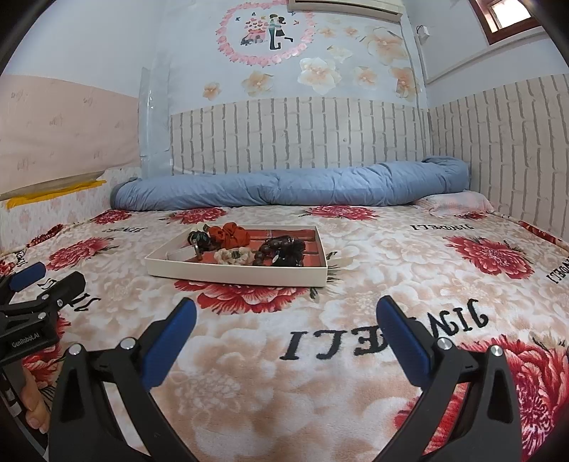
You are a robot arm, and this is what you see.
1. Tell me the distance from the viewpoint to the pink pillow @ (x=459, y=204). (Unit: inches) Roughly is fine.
30
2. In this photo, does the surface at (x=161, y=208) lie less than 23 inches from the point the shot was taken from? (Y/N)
N.
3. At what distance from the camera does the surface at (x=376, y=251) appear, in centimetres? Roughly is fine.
44
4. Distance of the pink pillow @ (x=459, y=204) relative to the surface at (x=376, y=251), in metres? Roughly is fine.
0.68
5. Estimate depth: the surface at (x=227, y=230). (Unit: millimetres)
506
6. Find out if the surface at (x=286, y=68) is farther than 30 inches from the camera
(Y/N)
Y.
